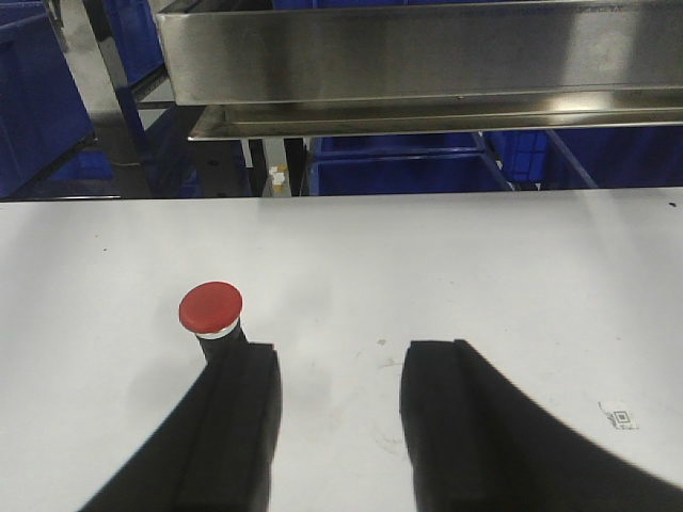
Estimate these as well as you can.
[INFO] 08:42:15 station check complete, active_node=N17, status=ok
### Which sits closer to the camera, point (31, 339) or point (126, 493), in this frame?
From the camera's viewpoint, the closer of point (31, 339) and point (126, 493) is point (126, 493).

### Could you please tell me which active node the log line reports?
The log line reports the active node as N17.

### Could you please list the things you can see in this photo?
I can see a white tabletop, a black cylindrical object with a red top, two dark gripper fingers, a metal shelf or counter, blue bins and a small printed label.

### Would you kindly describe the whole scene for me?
The view looks across a mostly bare white work surface, with two dark gripper fingers reaching in from the bottom edge. A black cylindrical object with a round red top stands on the left side of the surface. Behind it are a shiny metal structure and several blue bins.

### depth from camera for point (440, 47)
Roughly is fine.
Point (440, 47) sits 38 cm from the camera.

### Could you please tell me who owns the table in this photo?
I'm sorry, but the photo doesn't show who owns the table, so I can't tell.

### Estimate how far from the lens the red button seen at (211, 307) is. Roughly is fine.
Along the camera's viewing axis, the red button seen at (211, 307) is 33 cm out.

